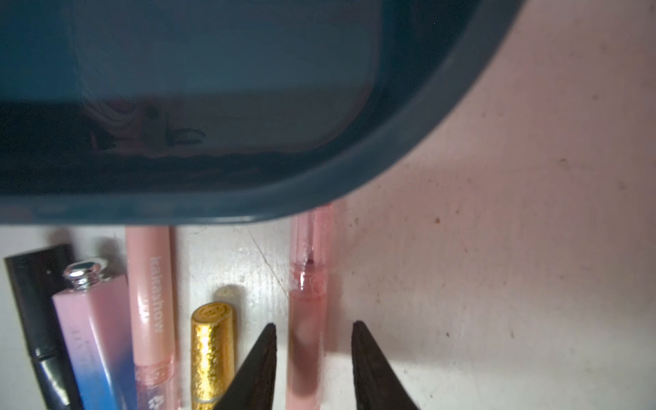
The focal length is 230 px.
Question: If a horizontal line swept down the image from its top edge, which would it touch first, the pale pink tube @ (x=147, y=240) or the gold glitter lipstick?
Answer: the pale pink tube

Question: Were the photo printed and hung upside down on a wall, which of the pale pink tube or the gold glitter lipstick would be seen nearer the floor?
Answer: the pale pink tube

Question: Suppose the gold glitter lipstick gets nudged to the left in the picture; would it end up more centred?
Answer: no

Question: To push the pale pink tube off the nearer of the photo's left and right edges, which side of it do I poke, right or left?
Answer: right

